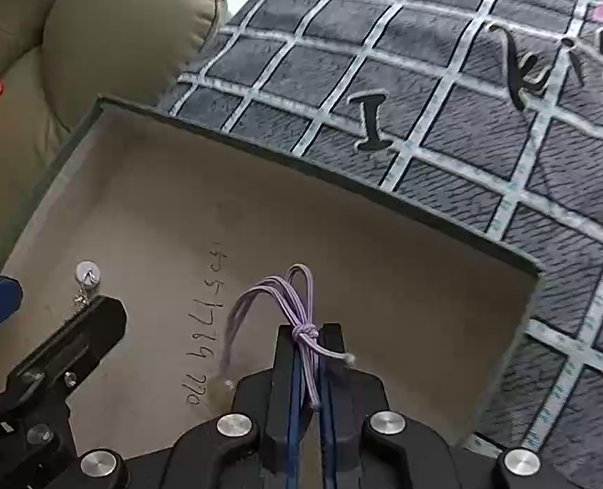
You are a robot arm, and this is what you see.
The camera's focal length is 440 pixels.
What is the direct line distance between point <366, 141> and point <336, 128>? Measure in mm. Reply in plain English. The 3D distance between point <366, 141> and point <336, 128> comes to 15 mm.
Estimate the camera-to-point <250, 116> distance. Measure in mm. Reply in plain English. The camera is separated from point <250, 116> by 196 mm.
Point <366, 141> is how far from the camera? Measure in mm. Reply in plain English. The depth of point <366, 141> is 167 mm.
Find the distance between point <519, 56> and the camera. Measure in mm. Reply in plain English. The distance from the camera to point <519, 56> is 154 mm.
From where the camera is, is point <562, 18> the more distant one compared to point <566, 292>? yep
